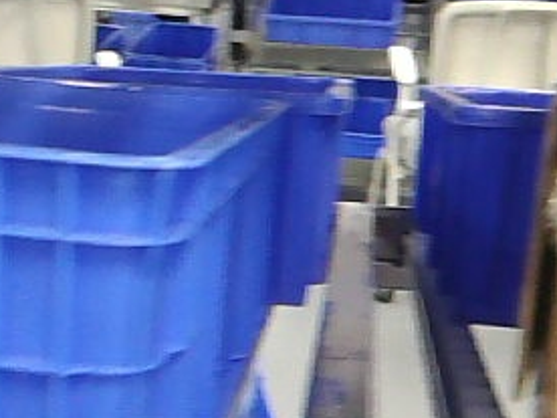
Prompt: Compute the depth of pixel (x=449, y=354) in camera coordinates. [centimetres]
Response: The camera is 71.6 centimetres from pixel (x=449, y=354).

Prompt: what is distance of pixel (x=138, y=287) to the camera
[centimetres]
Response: About 34.6 centimetres from the camera.

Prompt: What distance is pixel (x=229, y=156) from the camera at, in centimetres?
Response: 45.0 centimetres.

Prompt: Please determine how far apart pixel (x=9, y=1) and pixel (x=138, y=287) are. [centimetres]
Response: Somewhere around 225.9 centimetres.

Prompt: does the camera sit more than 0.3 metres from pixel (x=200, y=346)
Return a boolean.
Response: true

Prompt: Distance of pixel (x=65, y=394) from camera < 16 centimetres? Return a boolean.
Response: false

